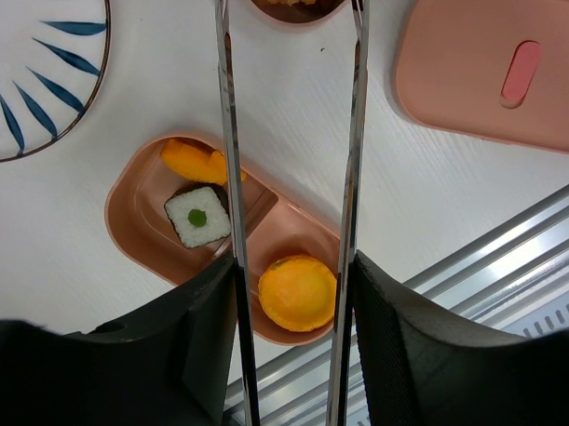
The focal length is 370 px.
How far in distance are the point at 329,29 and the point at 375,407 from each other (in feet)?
0.775

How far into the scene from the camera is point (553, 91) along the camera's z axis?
0.869 feet

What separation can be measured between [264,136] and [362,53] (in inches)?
3.62

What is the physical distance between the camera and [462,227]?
0.305 metres

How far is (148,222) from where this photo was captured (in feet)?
0.938

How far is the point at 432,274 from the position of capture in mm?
320

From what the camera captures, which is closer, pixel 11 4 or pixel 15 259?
pixel 11 4

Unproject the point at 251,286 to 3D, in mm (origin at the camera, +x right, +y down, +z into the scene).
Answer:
(-27, 61, 305)

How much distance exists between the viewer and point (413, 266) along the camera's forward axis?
31.6 cm

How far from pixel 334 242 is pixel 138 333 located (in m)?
0.235

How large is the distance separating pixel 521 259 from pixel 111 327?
347 mm

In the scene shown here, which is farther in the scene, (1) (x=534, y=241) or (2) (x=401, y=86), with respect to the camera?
(1) (x=534, y=241)

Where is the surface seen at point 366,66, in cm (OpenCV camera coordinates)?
(5.9, -10.5, 25.9)

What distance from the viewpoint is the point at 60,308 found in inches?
12.34

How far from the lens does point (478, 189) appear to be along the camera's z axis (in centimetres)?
29.4

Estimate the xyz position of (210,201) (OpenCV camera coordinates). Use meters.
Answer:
(-0.052, -0.008, 0.260)

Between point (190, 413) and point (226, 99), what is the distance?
219 mm

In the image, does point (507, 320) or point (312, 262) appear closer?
point (312, 262)

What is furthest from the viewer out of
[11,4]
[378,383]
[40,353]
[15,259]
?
[15,259]

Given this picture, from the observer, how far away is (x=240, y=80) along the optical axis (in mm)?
260

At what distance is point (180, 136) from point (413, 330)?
196 mm

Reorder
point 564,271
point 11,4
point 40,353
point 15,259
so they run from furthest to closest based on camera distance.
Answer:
point 564,271
point 15,259
point 11,4
point 40,353

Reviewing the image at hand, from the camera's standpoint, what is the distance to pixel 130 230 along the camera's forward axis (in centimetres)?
27.1
